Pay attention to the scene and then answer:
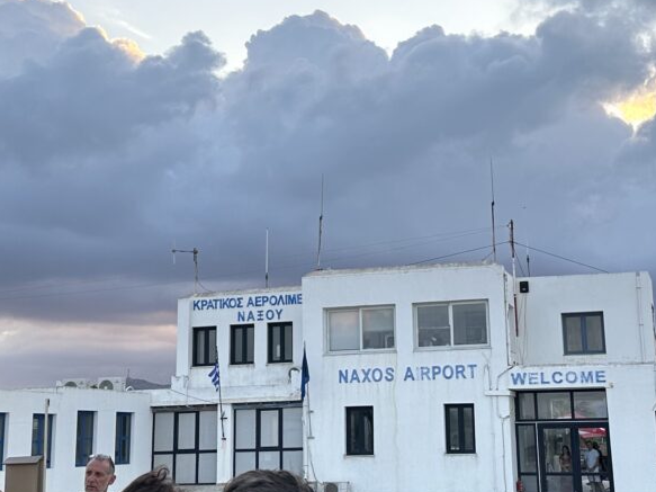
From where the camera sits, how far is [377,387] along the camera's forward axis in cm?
3362

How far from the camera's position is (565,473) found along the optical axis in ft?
105

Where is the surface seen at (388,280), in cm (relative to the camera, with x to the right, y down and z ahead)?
(207, 119, 3418)

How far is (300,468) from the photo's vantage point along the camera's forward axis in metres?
35.2

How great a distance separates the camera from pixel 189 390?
3684cm

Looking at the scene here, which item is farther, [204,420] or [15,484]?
[204,420]

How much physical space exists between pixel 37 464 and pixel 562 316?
19.0 metres

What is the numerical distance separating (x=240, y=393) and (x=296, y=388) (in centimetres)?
218

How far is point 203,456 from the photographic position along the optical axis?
37.1 metres

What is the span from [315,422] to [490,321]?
6.73m

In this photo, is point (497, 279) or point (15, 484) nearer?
point (15, 484)

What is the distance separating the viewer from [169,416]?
37.5 m

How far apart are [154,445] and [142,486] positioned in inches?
1354

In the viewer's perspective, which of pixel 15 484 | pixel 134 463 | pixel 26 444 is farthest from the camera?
pixel 134 463

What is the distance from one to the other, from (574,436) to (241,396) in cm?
1142

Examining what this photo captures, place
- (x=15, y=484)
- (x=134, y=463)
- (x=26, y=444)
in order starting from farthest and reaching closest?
(x=134, y=463), (x=26, y=444), (x=15, y=484)

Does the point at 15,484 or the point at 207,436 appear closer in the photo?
the point at 15,484

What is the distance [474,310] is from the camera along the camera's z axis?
33396 millimetres

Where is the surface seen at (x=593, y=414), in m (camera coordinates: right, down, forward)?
(8.35, 5.31, 31.83)

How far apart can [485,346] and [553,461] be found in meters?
4.16

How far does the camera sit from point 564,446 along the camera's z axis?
32.2 metres

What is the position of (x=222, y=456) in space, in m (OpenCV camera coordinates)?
(-3.61, 7.29, 35.75)

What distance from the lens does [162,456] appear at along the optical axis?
3705 cm
